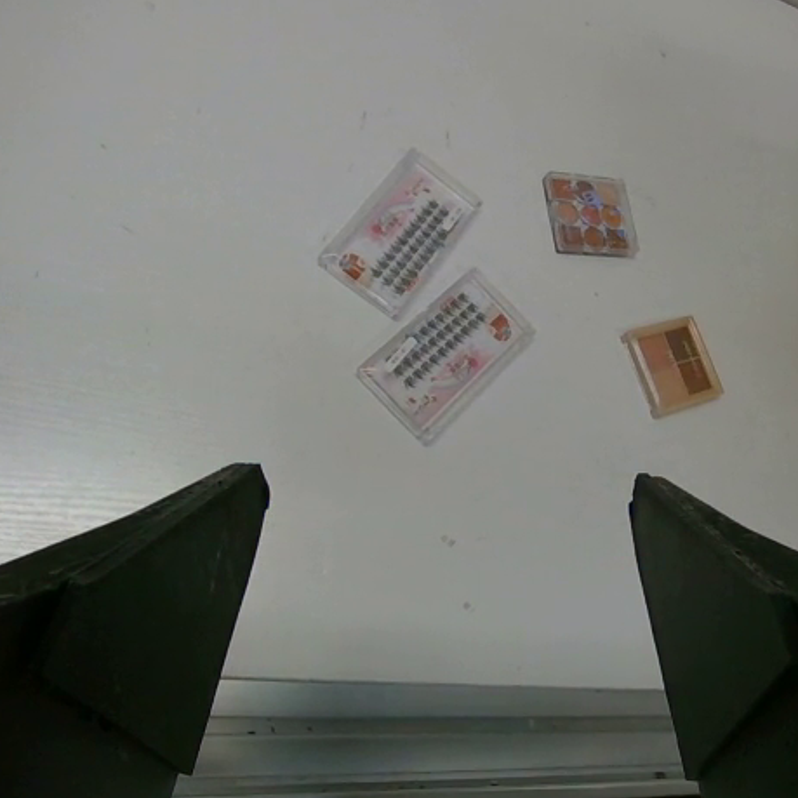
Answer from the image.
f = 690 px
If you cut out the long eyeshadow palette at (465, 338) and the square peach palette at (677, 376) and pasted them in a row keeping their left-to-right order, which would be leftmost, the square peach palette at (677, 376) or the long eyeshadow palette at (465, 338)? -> the long eyeshadow palette
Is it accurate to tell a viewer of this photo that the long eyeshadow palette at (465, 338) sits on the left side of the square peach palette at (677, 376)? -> yes
